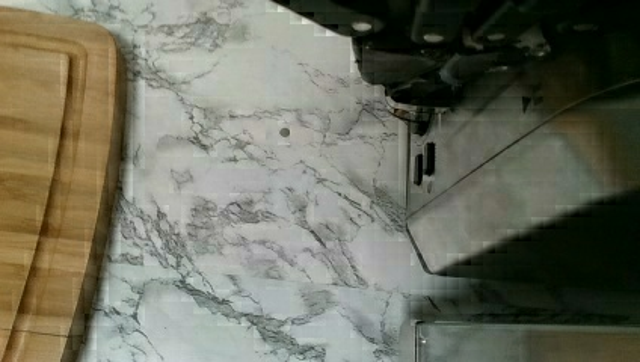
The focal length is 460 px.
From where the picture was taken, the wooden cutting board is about 25.2 cm away.
